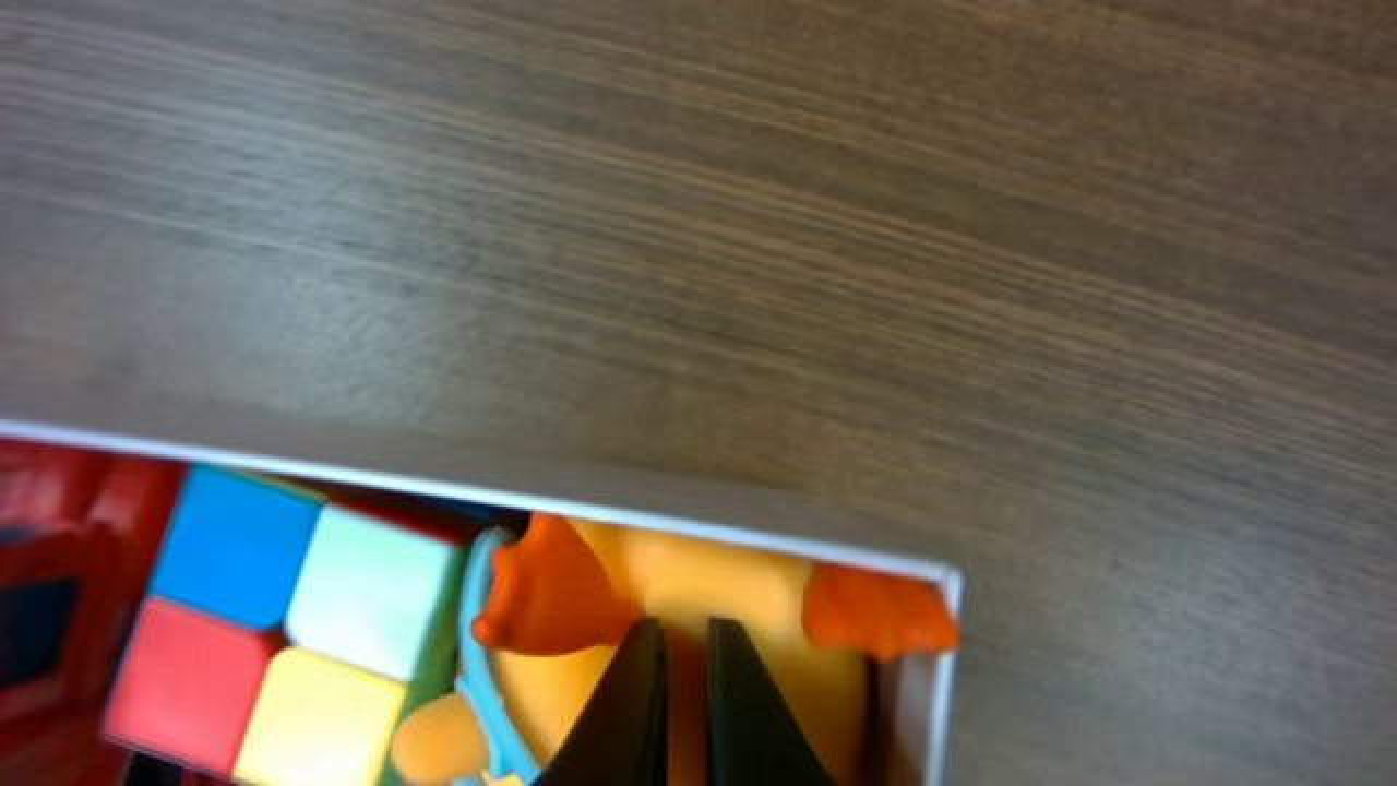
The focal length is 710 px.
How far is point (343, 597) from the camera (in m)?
0.122
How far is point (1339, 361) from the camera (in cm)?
17.0
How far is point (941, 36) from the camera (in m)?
0.176
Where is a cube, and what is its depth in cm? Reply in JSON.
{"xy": [245, 520], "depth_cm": 12.2}
